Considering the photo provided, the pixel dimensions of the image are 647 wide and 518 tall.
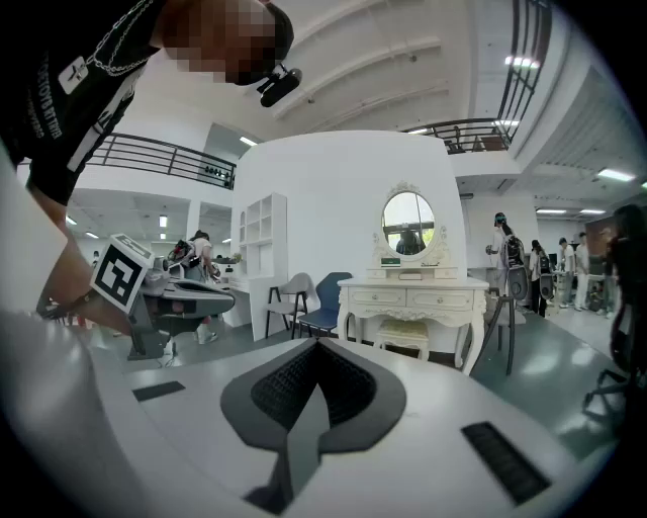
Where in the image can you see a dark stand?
(500, 325)

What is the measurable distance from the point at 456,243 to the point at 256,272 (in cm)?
241.8

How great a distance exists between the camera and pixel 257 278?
1.65 meters

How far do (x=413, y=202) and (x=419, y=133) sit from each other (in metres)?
0.73

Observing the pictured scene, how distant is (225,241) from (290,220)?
1.96m

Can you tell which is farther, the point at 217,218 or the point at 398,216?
the point at 217,218

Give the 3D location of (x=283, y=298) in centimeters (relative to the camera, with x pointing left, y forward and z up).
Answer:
(49.4, 185.6, -46.5)

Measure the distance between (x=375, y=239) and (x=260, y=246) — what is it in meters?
1.65

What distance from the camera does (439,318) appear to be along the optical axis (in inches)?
29.20

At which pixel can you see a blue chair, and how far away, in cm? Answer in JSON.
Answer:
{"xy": [329, 294], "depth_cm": 153.9}

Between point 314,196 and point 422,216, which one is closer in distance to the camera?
point 422,216

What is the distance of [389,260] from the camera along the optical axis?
1.17m

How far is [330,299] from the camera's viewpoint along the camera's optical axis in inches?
60.20

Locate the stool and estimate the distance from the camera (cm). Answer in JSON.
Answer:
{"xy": [410, 333], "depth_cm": 88.0}

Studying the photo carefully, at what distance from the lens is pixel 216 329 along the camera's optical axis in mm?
1797

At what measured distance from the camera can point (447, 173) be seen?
929mm

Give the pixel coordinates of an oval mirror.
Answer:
(408, 223)

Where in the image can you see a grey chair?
[294,296]

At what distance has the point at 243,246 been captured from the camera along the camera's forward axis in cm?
220.2

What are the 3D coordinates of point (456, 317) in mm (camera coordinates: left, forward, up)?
(-768, 679, -316)

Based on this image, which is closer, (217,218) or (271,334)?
(271,334)

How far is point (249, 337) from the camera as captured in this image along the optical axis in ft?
5.39
